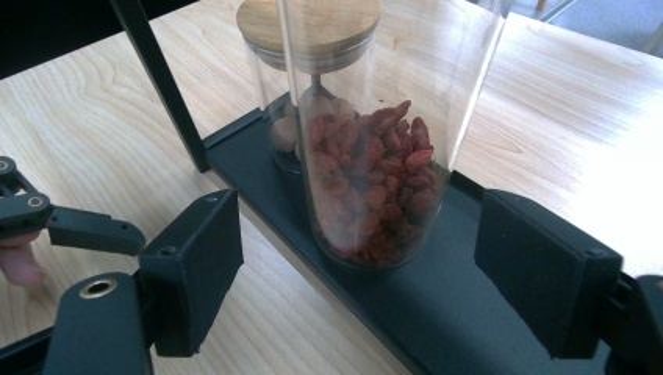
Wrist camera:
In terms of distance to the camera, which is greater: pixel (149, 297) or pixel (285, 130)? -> pixel (285, 130)
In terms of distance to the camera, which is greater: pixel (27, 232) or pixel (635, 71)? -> pixel (635, 71)
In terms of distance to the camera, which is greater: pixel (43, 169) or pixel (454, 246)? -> pixel (43, 169)
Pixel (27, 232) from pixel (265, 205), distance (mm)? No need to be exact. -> 111 mm
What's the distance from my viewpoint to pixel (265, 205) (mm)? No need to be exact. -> 199 mm
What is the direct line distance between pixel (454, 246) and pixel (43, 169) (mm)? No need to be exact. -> 292 mm
